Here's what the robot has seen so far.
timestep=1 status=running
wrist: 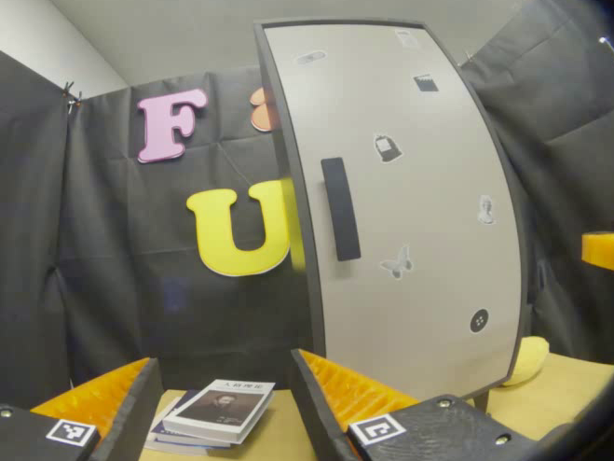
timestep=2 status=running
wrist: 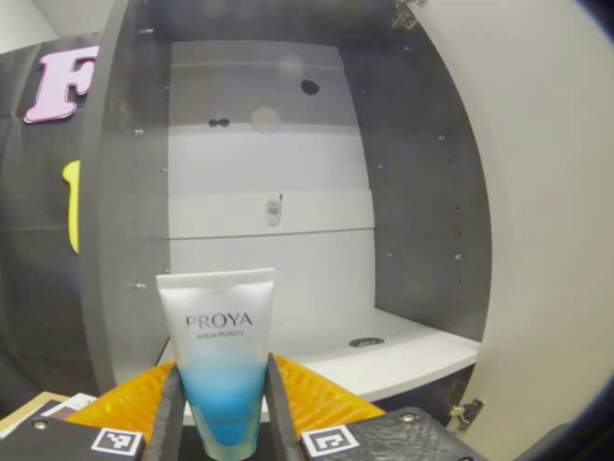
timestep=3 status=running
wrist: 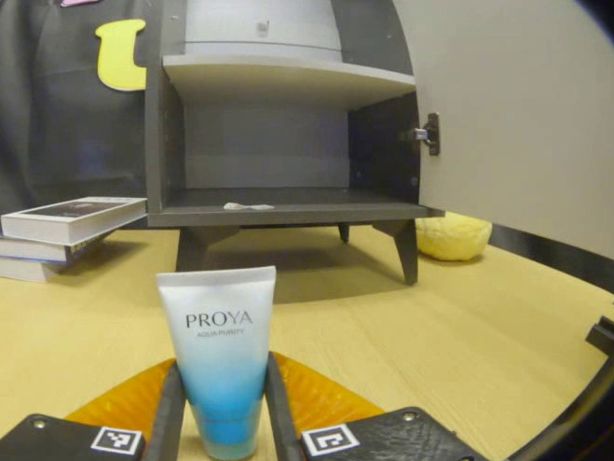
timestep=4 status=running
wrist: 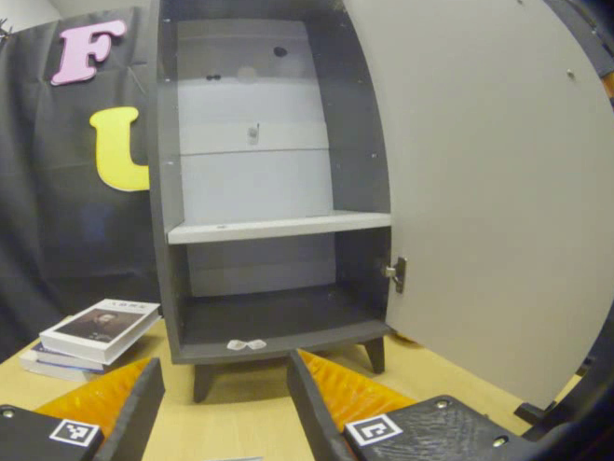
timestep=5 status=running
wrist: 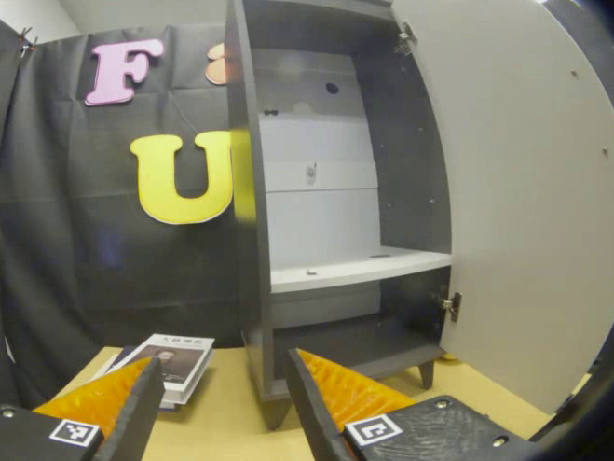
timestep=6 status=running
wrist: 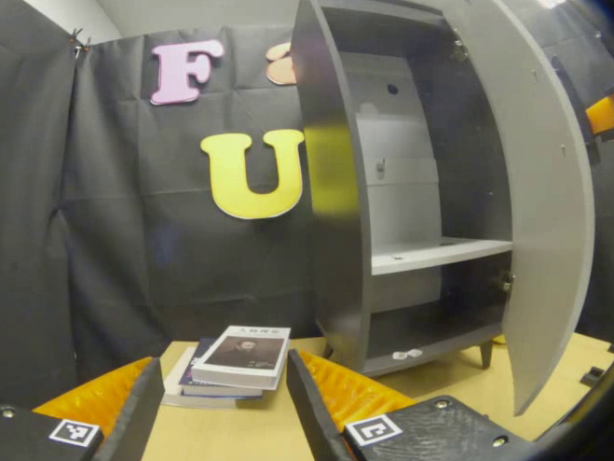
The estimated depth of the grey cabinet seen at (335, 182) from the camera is 58.0 cm.
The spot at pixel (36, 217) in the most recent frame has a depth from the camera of 64.0 cm.
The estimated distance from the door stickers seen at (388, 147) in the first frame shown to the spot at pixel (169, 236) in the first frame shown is 79.5 cm.
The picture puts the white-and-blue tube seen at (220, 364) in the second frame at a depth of 11.3 cm.
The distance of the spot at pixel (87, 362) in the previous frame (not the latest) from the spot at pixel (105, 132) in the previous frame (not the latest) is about 97.7 cm.
